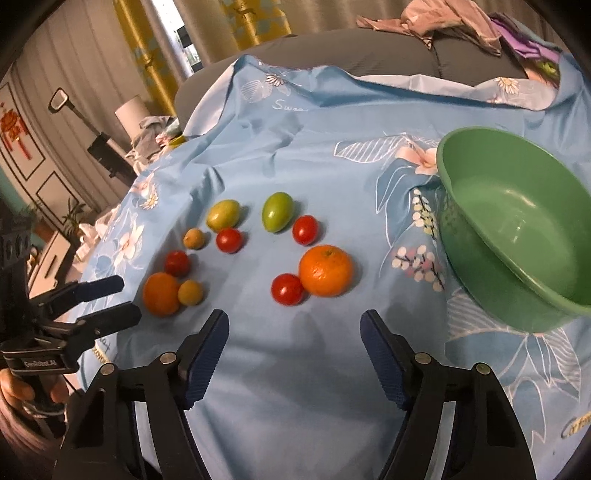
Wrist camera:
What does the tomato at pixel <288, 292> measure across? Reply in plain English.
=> The real-world width of the tomato at pixel <288, 292> is close to 2.5 cm.
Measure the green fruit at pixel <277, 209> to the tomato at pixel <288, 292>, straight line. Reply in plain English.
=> The distance of the green fruit at pixel <277, 209> from the tomato at pixel <288, 292> is about 9.2 cm.
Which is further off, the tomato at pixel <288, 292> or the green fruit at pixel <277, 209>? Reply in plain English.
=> Of the pair the tomato at pixel <288, 292> and the green fruit at pixel <277, 209>, the one farther out is the green fruit.
